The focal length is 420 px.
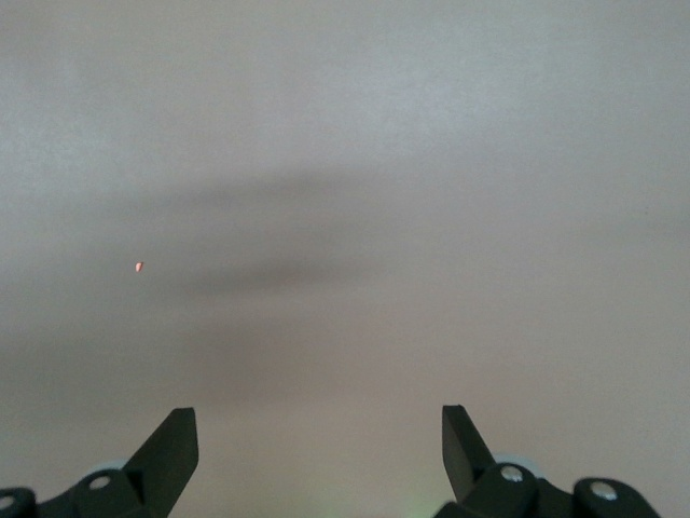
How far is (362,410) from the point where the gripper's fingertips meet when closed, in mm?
473

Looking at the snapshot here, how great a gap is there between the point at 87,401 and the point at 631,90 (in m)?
0.834

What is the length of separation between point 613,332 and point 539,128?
29.6cm

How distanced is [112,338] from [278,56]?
44.1 cm

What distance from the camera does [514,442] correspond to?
2.026ft

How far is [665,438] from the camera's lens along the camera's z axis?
1.994 feet

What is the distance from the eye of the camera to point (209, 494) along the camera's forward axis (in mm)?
661

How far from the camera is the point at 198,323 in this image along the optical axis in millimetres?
576

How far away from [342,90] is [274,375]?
0.391 metres

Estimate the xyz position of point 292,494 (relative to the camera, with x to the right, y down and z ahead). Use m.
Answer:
(-0.087, 0.371, 0.657)

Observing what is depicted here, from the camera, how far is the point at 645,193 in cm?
50.7

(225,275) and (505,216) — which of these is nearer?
(505,216)

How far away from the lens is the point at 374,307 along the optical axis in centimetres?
56.1

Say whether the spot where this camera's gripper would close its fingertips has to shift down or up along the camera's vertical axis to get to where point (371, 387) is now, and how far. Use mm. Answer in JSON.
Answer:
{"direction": "down", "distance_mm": 122}

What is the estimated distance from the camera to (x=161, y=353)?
0.591 metres

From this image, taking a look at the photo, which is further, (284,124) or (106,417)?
(106,417)

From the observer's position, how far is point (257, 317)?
1.873 ft

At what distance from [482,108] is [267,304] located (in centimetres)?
36.5

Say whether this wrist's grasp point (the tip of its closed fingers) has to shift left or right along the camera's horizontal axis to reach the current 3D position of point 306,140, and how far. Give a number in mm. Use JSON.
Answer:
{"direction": "left", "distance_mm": 39}

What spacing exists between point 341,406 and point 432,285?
224 millimetres

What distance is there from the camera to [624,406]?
1.950ft

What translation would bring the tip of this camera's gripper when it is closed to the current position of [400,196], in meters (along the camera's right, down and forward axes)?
(0.076, -0.139, 0.355)

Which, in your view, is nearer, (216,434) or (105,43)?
(105,43)

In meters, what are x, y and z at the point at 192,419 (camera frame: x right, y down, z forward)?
(-0.056, 0.057, 0.149)

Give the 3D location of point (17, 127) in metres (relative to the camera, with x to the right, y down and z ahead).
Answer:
(-0.404, -0.163, 0.506)
